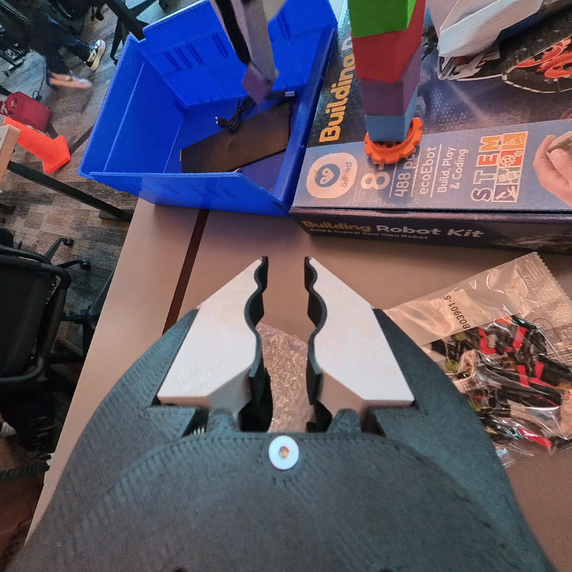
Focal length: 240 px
### Using depth, how far is pixel 33,141 from pixel 68,102? Report lengths in cm.
around 90.7 centimeters

### What's farther from the viewpoint: pixel 471,202 or pixel 33,141?
pixel 33,141

### How much more distant from the viewpoint is pixel 353,73 than pixel 399,96? Report lengths in cm.
around 8.0 centimeters

### Can you tell how far pixel 68,102 is from the camera? Report lengths in cm.
around 263.0 centimeters

